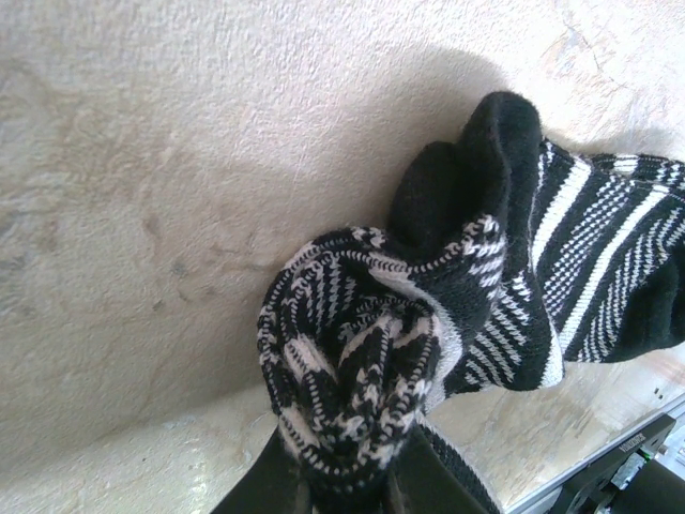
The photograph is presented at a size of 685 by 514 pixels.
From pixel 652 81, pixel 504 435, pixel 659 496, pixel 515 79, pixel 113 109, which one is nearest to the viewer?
pixel 113 109

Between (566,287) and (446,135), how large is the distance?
0.082 metres

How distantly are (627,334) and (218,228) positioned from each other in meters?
0.169

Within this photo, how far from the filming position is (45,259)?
0.215 feet

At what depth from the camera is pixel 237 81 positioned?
7.0 cm

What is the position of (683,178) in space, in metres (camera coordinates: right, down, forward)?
(0.119, -0.026, 0.143)

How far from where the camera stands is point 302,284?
0.084 meters

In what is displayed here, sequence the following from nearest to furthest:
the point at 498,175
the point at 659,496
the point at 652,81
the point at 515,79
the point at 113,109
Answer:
the point at 113,109 → the point at 498,175 → the point at 515,79 → the point at 652,81 → the point at 659,496

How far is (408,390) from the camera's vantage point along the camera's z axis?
69mm

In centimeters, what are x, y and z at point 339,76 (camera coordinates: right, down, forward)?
(0.0, -3.4, 8.0)

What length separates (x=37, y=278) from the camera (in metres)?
0.066

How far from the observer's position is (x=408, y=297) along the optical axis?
8.3 cm

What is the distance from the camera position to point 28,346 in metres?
0.069

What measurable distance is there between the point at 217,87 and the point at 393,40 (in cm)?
3.7

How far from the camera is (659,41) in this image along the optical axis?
134 mm

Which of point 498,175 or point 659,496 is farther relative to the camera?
point 659,496

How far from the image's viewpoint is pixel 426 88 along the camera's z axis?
0.092 meters

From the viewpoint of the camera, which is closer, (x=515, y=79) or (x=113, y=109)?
(x=113, y=109)

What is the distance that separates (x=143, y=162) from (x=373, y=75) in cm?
4.7

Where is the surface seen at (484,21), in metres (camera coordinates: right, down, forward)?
(0.033, -0.052, 0.093)

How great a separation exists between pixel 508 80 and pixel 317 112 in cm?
5.6

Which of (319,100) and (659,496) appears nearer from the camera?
(319,100)
